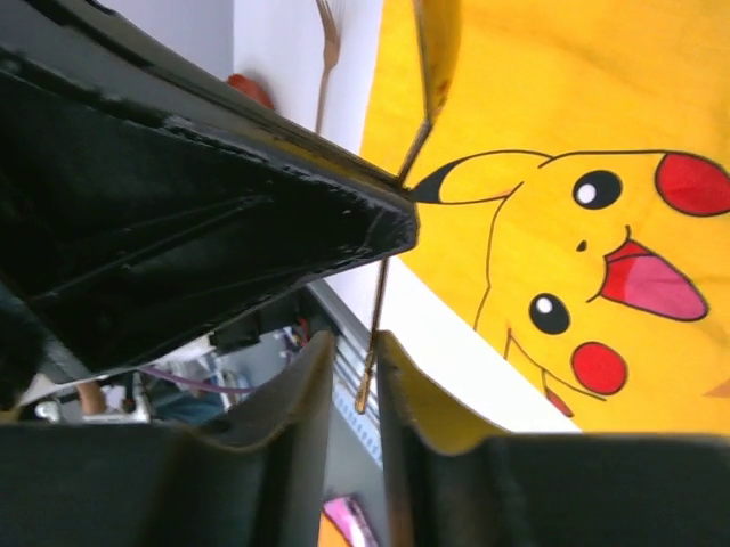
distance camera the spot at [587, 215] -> Around 25.2 cm.
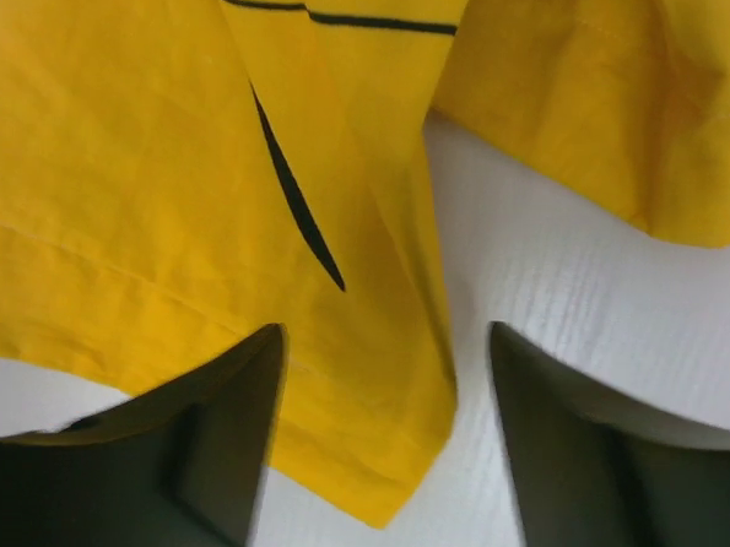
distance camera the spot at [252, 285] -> Around 16.2 cm.
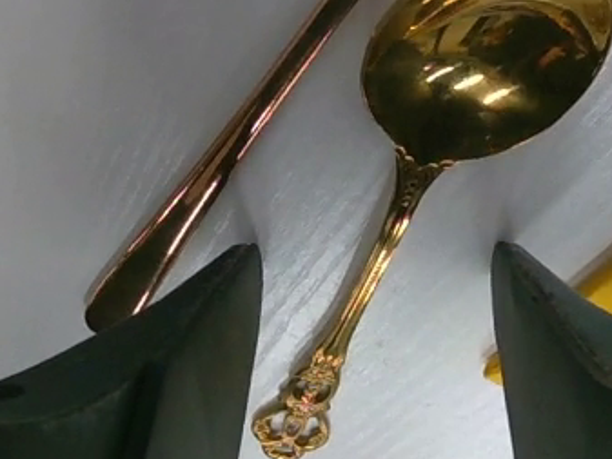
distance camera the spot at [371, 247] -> Around 14.5 cm.
